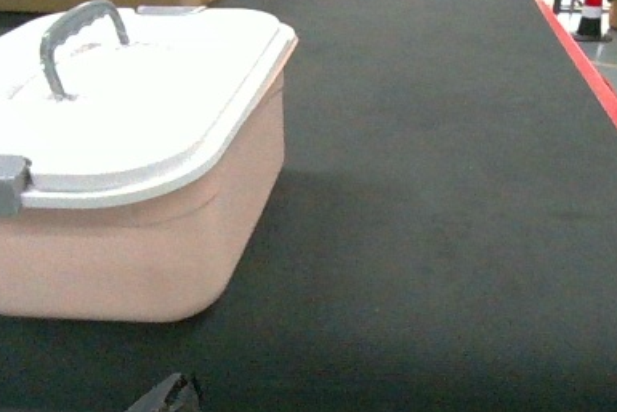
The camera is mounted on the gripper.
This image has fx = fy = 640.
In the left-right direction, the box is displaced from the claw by 19.6 cm to the left.
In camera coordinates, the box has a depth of 41.6 cm.
